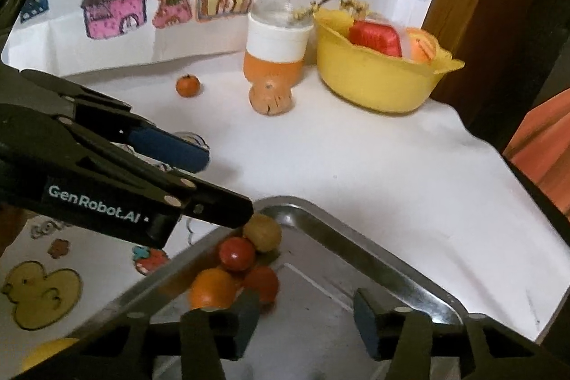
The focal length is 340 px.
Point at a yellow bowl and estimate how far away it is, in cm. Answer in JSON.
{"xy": [381, 82], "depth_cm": 37.5}
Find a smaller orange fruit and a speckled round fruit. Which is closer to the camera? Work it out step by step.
Smaller orange fruit: at (213, 287), depth ~ 19.0 cm
Speckled round fruit: at (261, 230), depth ~ 23.8 cm
Compare the depths: 19.0 < 23.8
Closer: smaller orange fruit
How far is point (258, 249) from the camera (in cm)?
23.9
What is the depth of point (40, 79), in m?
0.128
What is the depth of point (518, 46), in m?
0.517
